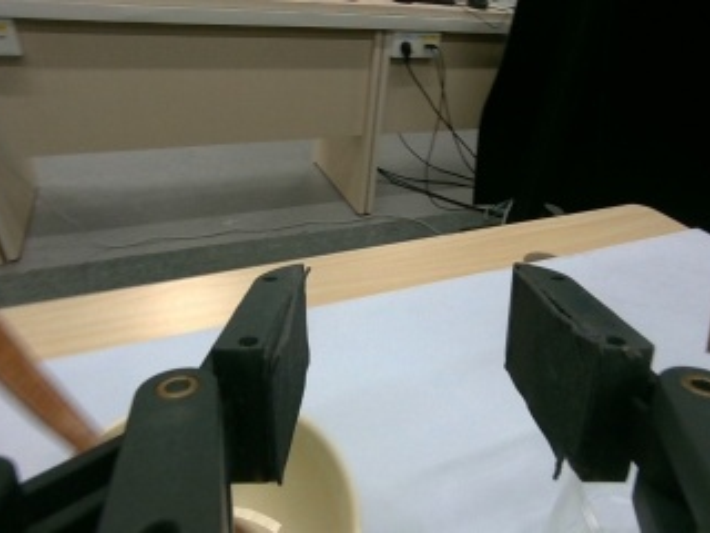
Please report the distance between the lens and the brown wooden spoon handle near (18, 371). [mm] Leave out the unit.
194
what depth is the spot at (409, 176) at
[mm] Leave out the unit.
2271
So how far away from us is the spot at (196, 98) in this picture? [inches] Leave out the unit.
56.6
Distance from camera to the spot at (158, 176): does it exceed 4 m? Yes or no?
no
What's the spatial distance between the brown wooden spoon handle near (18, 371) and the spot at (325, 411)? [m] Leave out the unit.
0.167
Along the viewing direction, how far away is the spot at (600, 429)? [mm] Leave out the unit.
73
